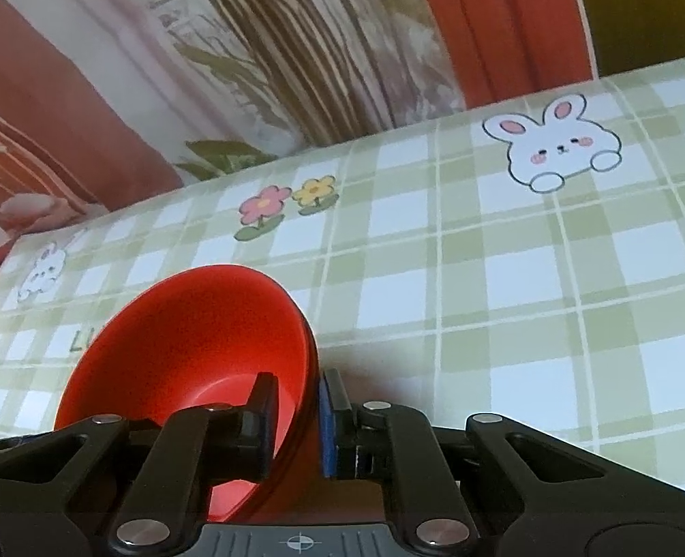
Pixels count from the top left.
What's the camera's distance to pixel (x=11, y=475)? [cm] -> I'd estimate 6.3 cm.
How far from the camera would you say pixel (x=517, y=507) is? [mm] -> Its depth is about 64 mm.
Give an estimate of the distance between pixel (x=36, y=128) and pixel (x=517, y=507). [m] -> Around 0.510 m, point to point.
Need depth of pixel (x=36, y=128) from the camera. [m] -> Close to 0.418 m.
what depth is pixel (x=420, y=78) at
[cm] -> 36.7 cm.
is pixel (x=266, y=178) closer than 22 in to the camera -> yep
